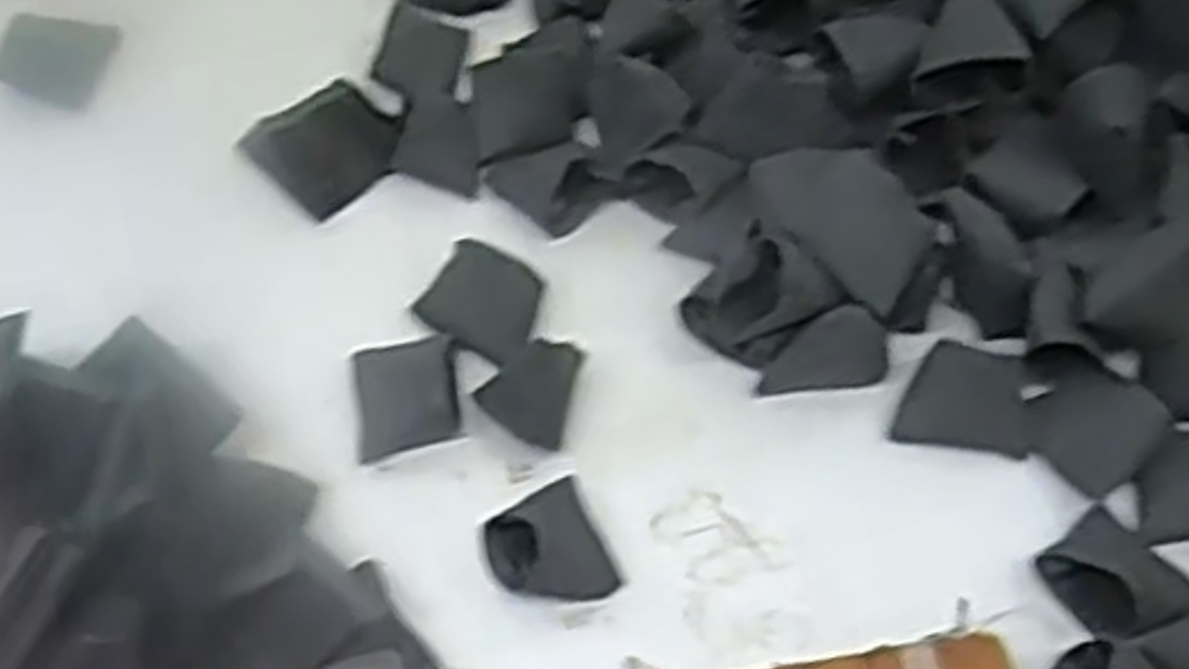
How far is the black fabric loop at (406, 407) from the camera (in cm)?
46.6
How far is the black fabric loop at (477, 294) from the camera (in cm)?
47.8
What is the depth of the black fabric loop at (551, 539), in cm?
43.9
